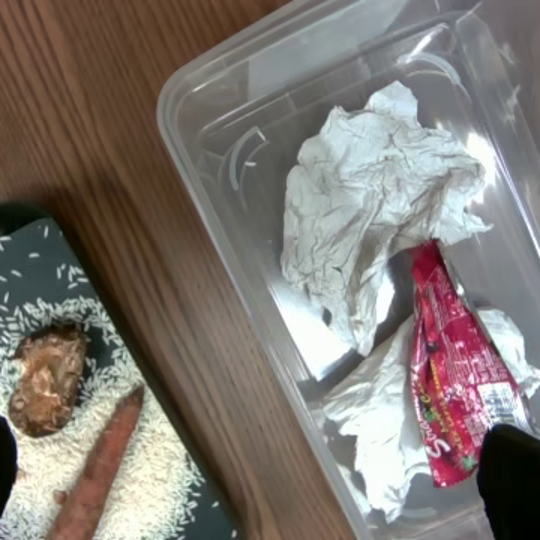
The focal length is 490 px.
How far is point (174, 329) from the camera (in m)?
0.30
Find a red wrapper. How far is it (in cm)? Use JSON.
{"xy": [465, 392], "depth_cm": 27.2}
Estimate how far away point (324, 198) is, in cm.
28.2
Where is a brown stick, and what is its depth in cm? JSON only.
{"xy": [83, 510], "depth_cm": 28.7}
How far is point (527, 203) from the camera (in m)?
0.30
